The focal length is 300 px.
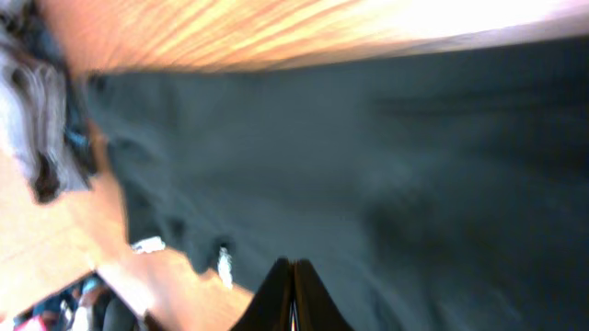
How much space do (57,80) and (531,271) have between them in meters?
0.533

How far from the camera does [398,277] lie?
0.147 metres

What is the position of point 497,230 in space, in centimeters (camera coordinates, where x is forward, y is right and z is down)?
(11.6, 8.1, 2.6)

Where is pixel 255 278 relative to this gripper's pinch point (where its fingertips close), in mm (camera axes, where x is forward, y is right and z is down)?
(148, -29, 58)

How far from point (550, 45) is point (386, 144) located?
0.206ft

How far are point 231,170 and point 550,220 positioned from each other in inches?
6.30

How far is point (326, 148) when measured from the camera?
154 millimetres

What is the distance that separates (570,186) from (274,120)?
0.128m

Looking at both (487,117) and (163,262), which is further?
(163,262)

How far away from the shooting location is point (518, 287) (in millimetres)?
118

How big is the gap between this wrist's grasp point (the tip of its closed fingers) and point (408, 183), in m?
0.068

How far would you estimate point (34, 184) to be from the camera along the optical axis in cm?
44.3

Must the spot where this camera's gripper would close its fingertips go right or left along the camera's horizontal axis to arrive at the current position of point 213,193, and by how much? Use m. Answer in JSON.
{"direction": "left", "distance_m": 0.054}

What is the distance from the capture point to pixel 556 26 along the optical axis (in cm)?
9.3

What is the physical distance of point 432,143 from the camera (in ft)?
0.398

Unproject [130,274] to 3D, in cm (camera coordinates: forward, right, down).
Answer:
(58.2, -31.8, 21.7)

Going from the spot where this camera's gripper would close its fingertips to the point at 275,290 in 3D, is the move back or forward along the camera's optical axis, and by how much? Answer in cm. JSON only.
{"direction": "back", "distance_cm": 2.5}

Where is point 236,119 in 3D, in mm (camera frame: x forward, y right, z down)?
(184, -34, -27)

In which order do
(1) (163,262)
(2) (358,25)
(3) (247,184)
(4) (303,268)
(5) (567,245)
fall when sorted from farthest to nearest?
1. (1) (163,262)
2. (3) (247,184)
3. (2) (358,25)
4. (5) (567,245)
5. (4) (303,268)

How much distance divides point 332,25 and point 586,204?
0.391 feet

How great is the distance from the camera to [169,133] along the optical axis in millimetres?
222

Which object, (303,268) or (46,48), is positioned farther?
(46,48)

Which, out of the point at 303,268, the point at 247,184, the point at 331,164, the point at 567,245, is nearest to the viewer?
the point at 303,268

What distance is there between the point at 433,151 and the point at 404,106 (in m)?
0.022

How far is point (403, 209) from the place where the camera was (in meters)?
0.136

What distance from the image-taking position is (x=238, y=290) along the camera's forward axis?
294 millimetres
